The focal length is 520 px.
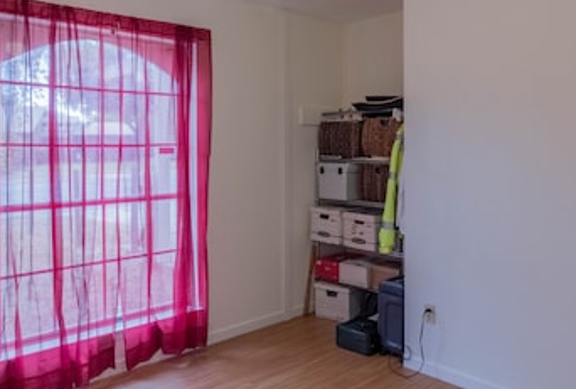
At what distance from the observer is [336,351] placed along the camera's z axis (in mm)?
3714

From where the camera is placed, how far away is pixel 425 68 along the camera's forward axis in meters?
3.22

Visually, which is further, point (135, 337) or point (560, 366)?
point (135, 337)

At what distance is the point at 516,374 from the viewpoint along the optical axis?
293cm

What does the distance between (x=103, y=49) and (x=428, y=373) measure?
2.78 m

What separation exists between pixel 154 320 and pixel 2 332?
35.5 inches

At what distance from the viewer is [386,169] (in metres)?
3.94

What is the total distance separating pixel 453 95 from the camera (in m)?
3.09

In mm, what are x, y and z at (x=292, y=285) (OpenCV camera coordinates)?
(33, 740, 4386)

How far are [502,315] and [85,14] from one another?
9.54ft

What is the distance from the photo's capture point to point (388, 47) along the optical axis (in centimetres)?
439

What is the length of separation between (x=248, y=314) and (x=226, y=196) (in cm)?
94

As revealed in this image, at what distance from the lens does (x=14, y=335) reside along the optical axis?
289 centimetres

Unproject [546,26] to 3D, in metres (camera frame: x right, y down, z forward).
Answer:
(1.34, -0.87, 2.67)

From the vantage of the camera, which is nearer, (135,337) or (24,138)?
(24,138)

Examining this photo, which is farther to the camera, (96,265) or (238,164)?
(238,164)

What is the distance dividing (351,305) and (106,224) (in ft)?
6.70

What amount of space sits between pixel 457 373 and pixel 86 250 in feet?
7.56

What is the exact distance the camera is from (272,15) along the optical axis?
4.04m

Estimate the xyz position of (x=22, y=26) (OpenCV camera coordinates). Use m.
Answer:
(-1.43, -0.91, 2.75)

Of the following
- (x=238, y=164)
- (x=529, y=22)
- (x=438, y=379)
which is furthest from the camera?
(x=238, y=164)

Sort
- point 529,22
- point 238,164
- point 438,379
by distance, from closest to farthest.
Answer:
point 529,22 → point 438,379 → point 238,164

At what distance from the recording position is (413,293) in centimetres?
338
